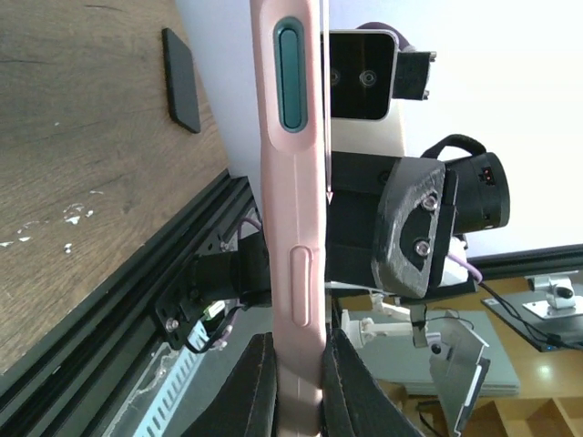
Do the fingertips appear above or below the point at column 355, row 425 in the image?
Above
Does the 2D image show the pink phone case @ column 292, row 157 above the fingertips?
Yes
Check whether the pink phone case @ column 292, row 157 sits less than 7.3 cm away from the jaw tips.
Yes
